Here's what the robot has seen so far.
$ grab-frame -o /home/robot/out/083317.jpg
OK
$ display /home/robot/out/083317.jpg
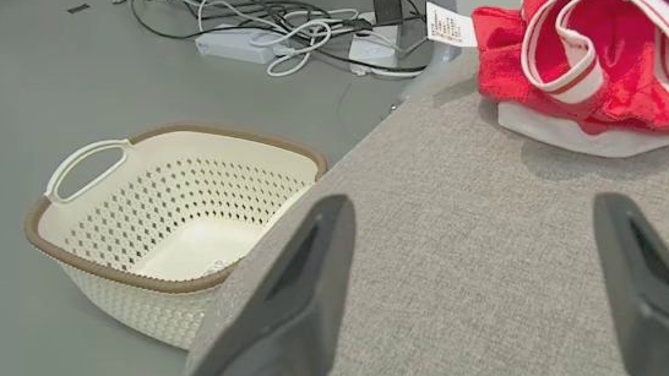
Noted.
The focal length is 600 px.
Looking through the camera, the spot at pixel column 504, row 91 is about 11.3 inches away.
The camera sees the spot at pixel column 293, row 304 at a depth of 3.4 inches.
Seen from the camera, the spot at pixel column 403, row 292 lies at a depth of 9.5 inches.
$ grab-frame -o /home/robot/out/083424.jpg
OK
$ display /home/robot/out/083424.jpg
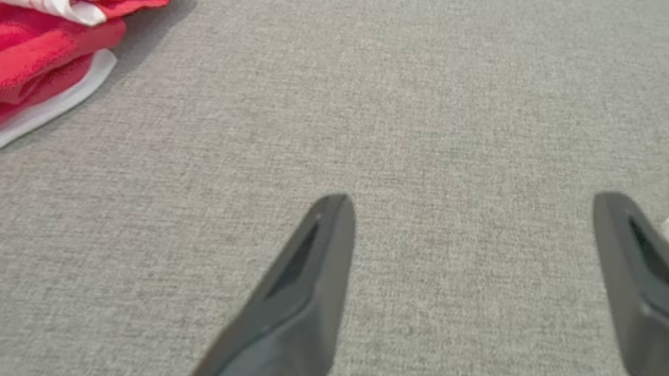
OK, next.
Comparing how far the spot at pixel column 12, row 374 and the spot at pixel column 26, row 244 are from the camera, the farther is the spot at pixel column 26, row 244.
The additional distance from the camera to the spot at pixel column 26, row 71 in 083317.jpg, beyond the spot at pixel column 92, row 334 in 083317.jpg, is 25.2 inches.
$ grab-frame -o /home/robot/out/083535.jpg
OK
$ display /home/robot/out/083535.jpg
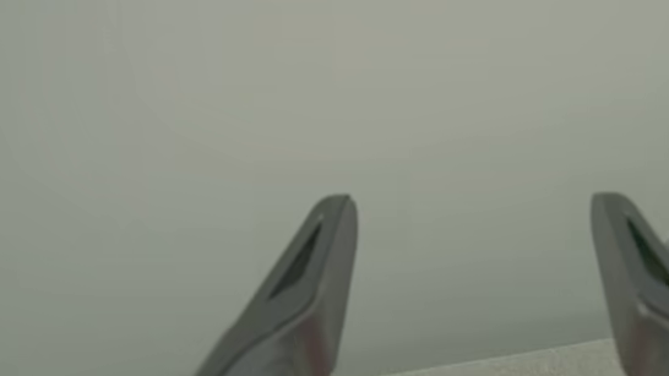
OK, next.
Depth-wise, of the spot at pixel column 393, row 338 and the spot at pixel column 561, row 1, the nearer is the spot at pixel column 561, row 1.
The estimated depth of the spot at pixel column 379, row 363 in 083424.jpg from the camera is 6.8 inches.
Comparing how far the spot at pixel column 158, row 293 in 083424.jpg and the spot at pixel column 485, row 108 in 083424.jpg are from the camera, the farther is the spot at pixel column 485, row 108 in 083424.jpg.
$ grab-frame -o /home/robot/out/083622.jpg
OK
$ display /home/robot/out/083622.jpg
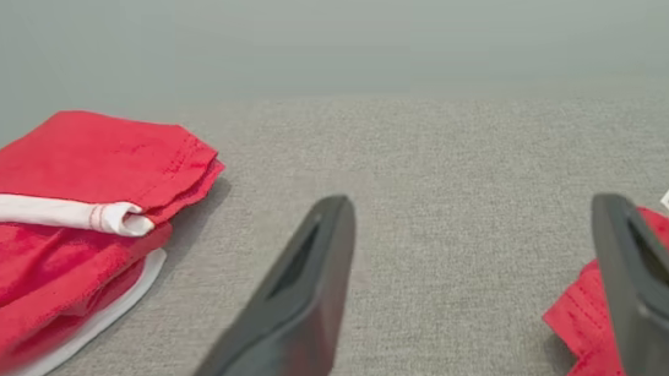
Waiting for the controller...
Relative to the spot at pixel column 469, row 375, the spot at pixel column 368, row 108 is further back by 8.0 inches.
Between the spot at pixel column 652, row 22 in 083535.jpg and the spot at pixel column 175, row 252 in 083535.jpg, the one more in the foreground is the spot at pixel column 652, row 22 in 083535.jpg.
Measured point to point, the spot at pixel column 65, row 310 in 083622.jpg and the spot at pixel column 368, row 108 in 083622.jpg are 8.9 inches apart.
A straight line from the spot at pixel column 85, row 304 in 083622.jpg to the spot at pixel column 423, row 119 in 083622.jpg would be 8.6 inches long.
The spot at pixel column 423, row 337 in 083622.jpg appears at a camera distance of 9.6 inches.
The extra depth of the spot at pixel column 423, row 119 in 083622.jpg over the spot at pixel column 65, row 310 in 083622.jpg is 5.2 inches.
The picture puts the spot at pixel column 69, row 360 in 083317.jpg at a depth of 27.6 inches.
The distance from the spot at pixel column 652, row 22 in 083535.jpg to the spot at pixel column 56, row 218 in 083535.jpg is 18.0 inches.
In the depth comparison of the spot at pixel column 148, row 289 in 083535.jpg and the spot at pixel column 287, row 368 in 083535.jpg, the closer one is the spot at pixel column 287, row 368 in 083535.jpg.
